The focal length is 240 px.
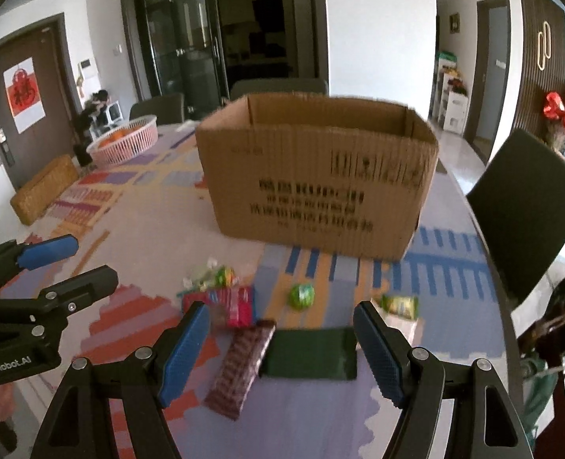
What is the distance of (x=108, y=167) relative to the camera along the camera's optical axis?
1.900 feet

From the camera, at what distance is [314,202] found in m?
0.237

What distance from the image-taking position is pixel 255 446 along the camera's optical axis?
13.7cm

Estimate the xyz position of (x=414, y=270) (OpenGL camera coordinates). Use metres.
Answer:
(0.156, -0.047, -0.256)

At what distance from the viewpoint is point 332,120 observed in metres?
0.307

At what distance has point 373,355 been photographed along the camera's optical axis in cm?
8.5

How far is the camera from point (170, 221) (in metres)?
0.355

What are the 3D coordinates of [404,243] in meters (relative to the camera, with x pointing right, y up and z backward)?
(0.131, -0.014, -0.238)

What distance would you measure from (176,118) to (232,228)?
76.9 centimetres

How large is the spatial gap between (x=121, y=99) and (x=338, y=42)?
1860 mm

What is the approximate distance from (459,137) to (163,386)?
12.482ft

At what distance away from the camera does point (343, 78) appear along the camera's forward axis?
1153mm

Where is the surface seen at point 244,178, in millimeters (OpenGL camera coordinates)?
(-39, 52, -241)

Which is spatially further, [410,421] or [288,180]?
[288,180]

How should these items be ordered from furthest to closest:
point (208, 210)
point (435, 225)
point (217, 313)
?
1. point (208, 210)
2. point (435, 225)
3. point (217, 313)

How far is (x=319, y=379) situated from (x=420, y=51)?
1.482 m

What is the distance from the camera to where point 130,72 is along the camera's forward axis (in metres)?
1.419

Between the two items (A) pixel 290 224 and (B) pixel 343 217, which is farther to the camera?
(A) pixel 290 224

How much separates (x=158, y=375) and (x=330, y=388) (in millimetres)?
163

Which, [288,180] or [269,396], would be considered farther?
[288,180]

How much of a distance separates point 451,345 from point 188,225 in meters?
0.371

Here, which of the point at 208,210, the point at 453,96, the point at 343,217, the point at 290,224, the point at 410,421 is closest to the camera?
the point at 410,421

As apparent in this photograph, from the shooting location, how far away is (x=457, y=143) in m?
2.397
